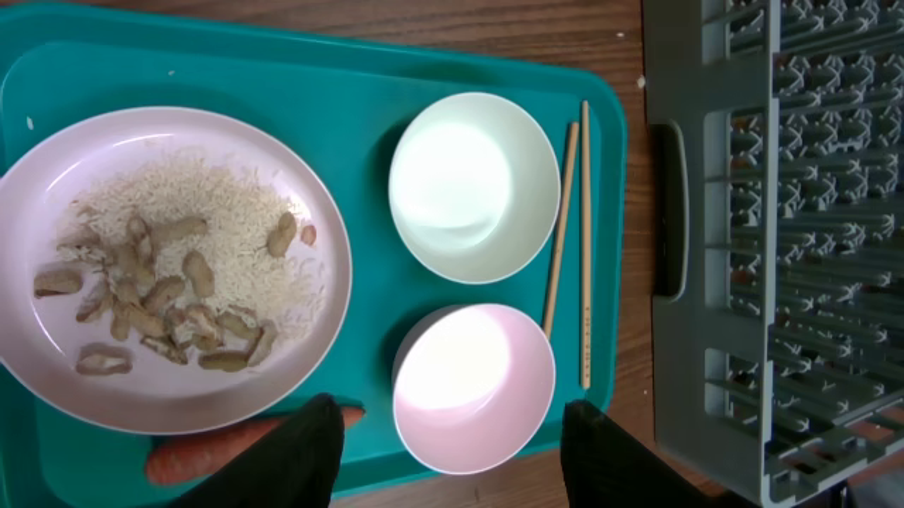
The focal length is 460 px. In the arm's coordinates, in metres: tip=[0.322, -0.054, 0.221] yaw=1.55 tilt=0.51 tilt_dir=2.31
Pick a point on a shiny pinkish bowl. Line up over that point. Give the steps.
Shiny pinkish bowl: at (475, 361)
Where the gripper would land: (323, 269)
Gap right in the image ≈ 0.112 m
Gap up in the image ≈ -0.078 m
Image right, in the arm's axes = (cos(yaw), sin(yaw)) = (cos(1.55), sin(1.55)) = (0.021, 1.000)
Image up, in the arm's axes = (-sin(yaw), cos(yaw)) = (-1.000, 0.021)
Move = gap right × image right + gap up × image up = 0.112 × (0.021, 1.000) + (-0.078) × (-1.000, 0.021) = (0.080, 0.110) m
Goal = tip + move = (0.322, -0.054) + (0.080, 0.110) = (0.402, 0.056) m
Length of the move = √(0.080² + 0.110²) = 0.136 m
Lined up before the move (within 0.02 m)? 0.136 ≥ 0.02, so no
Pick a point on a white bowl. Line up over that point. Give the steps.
White bowl: at (475, 188)
Where the gripper would land: (323, 269)
Gap right in the image ≈ 0.109 m
Gap up in the image ≈ 0.054 m
Image right, in the arm's axes = (cos(yaw), sin(yaw)) = (cos(1.55), sin(1.55)) = (0.021, 1.000)
Image up, in the arm's axes = (-sin(yaw), cos(yaw)) = (-1.000, 0.021)
Move = gap right × image right + gap up × image up = 0.109 × (0.021, 1.000) + 0.054 × (-1.000, 0.021) = (-0.052, 0.110) m
Goal = tip + move = (0.322, -0.054) + (-0.052, 0.110) = (0.270, 0.056) m
Length of the move = √((-0.052)² + 0.110²) = 0.122 m
Lined up before the move (within 0.02 m)? 0.122 ≥ 0.02, so no
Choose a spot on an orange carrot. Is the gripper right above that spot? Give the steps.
Orange carrot: at (189, 457)
Where the gripper would land: (323, 269)
Gap right in the image ≈ -0.081 m
Gap up in the image ≈ -0.105 m
Image right, in the arm's axes = (cos(yaw), sin(yaw)) = (cos(1.55), sin(1.55)) = (0.021, 1.000)
Image up, in the arm's axes = (-sin(yaw), cos(yaw)) = (-1.000, 0.021)
Move = gap right × image right + gap up × image up = -0.081 × (0.021, 1.000) + (-0.105) × (-1.000, 0.021) = (0.103, -0.083) m
Goal = tip + move = (0.322, -0.054) + (0.103, -0.083) = (0.425, -0.137) m
Length of the move = √(0.103² + (-0.083)²) = 0.132 m
Lined up (within 0.02 m)? 0.132 ≥ 0.02, so no
